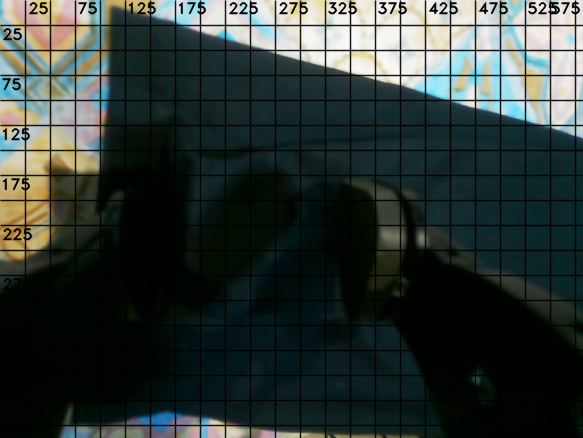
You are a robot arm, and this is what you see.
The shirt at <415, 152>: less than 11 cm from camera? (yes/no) No.
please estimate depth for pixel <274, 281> 12.6 cm.
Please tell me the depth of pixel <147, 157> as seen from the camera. 10.7 cm.
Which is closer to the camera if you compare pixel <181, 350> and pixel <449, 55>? Pixel <181, 350>.
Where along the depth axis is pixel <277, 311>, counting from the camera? 13.2 cm.
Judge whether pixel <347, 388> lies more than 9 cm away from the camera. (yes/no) Yes.
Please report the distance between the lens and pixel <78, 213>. 12.1 cm.
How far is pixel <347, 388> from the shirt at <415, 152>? 10.7 cm.
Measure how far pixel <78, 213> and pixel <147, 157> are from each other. 4.1 cm.
